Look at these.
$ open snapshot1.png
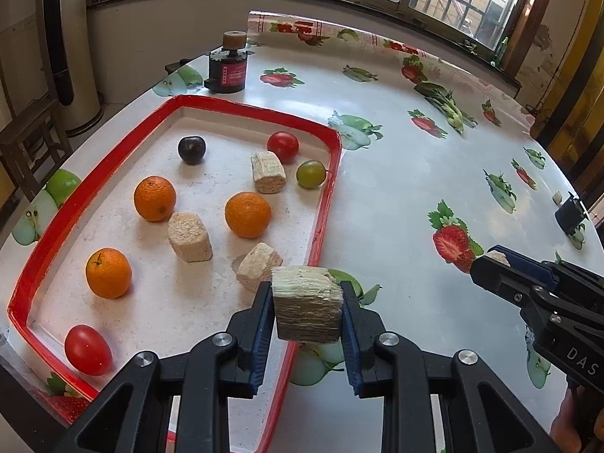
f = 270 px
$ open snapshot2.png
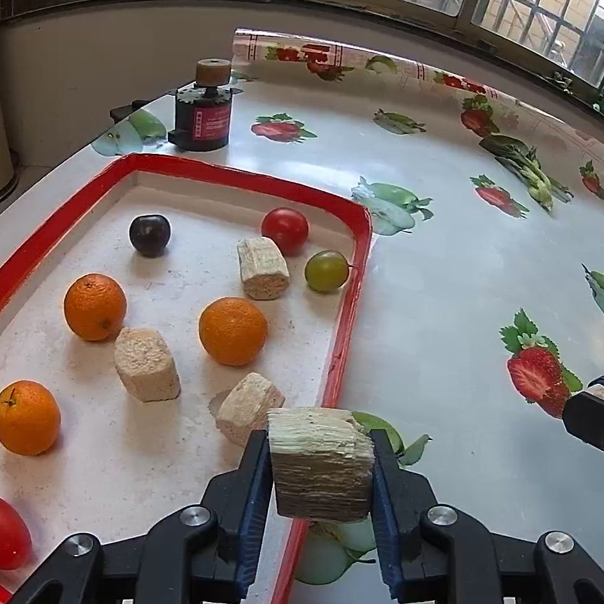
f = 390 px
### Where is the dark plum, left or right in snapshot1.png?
Left.

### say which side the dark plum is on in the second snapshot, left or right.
Left.

